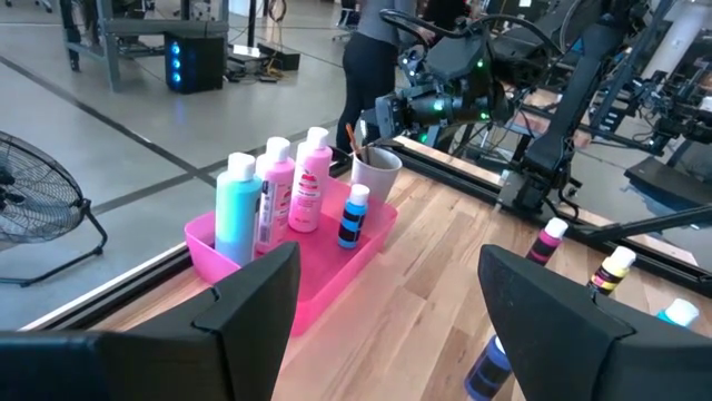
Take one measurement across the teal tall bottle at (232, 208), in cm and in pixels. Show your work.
Actual span ~ 4.6 cm
Edge pixels: (216, 206), (258, 211)
Apparent span = sqrt((258 - 216)**2 + (211 - 206)**2) = 42 px
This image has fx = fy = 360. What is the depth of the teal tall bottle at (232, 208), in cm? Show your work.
Depth = focal length * actual span / apparent span = 360 * 4.6 / 42 = 39.4 cm
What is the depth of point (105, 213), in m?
1.753
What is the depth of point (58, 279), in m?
1.375
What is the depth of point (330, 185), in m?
0.600
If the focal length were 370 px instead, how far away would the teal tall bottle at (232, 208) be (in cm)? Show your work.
Depth = focal length * actual span / apparent span = 370 * 4.6 / 42 = 40.5 cm
